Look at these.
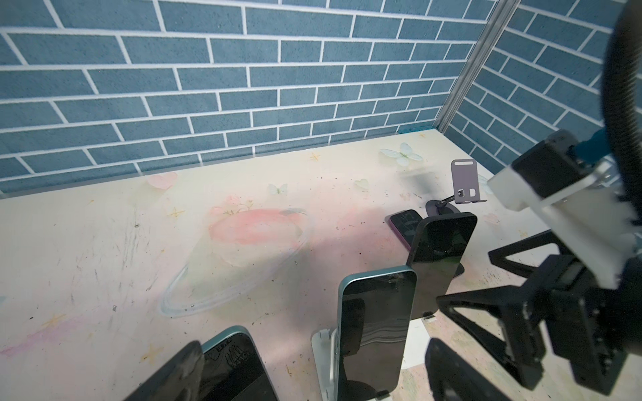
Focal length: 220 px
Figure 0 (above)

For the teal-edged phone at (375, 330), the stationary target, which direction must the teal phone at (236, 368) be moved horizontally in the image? right
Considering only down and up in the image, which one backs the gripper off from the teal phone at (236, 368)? up
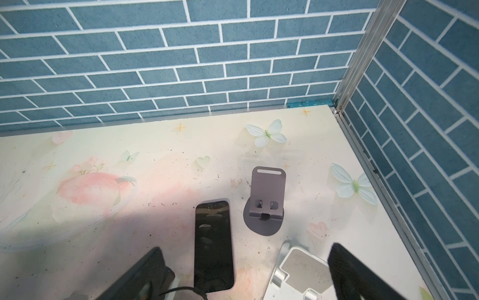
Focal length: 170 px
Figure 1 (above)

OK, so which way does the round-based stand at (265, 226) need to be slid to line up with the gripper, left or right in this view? left
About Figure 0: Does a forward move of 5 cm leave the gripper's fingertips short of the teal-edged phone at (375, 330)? yes
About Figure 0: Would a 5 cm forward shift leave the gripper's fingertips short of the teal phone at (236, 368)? no
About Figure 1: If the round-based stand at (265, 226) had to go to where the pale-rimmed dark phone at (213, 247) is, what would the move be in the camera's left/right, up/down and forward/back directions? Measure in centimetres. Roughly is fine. 10 cm left / 3 cm down / 3 cm back
